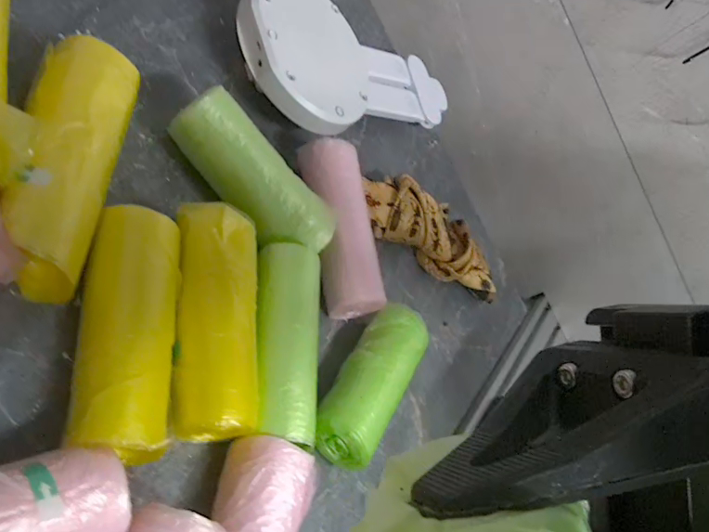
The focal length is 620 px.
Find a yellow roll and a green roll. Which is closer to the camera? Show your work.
Yellow roll: pixel (214, 323), depth ≈ 36.9 cm
Green roll: pixel (356, 408), depth ≈ 45.6 cm
Comparison: 36.9 < 45.6
Closer to the camera: yellow roll
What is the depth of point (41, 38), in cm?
39.2
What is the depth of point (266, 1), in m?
0.497
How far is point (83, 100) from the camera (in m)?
0.349
